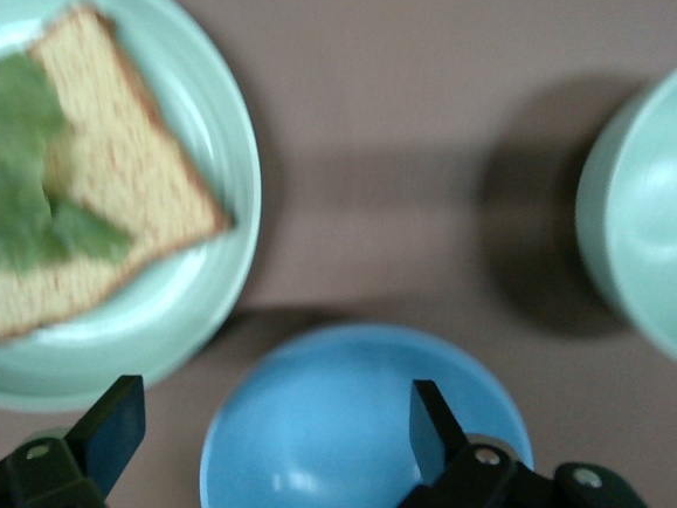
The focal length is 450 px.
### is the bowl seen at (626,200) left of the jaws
No

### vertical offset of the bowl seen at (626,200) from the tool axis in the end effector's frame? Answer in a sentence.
In end-effector coordinates, the vertical delta from the gripper's pointing axis to the bowl seen at (626,200) is 0.073m up.

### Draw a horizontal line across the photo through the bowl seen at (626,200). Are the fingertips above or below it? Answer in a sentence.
In the photo, the fingertips are below the bowl seen at (626,200).

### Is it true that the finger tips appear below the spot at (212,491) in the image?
No.

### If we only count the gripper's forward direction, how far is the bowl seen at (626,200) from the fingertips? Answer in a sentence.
Measured along the approach axis, the fingertips are short of the bowl seen at (626,200) by 0.055m.

